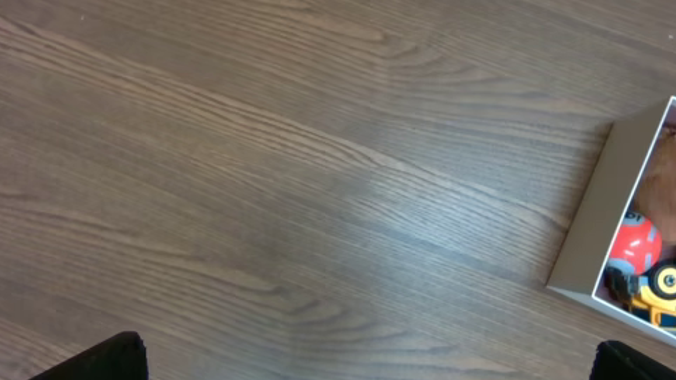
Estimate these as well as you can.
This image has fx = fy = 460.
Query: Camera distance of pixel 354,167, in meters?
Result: 0.466
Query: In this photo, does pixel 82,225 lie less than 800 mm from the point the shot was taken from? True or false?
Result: True.
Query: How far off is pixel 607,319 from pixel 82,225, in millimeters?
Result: 537
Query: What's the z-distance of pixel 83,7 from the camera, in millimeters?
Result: 496
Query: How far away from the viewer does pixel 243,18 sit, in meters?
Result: 0.488
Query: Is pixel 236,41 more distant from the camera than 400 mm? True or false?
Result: True.
